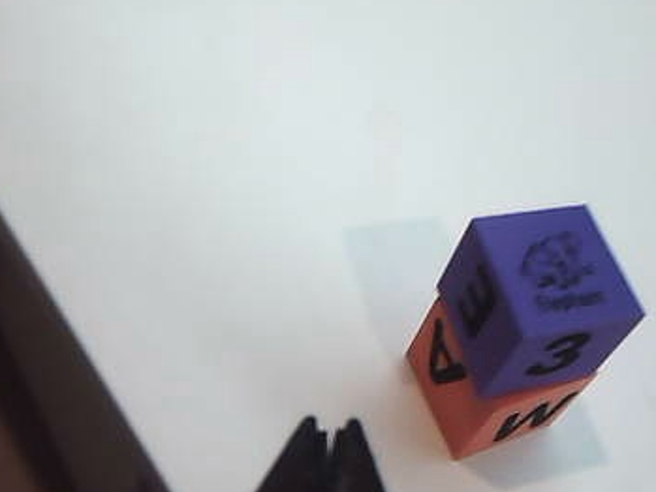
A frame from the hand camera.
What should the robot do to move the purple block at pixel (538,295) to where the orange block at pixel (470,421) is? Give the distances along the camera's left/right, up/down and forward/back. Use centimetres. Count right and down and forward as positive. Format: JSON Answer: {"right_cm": -2.1, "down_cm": 5.6, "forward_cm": 3.5}
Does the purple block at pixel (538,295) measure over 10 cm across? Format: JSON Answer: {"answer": false}
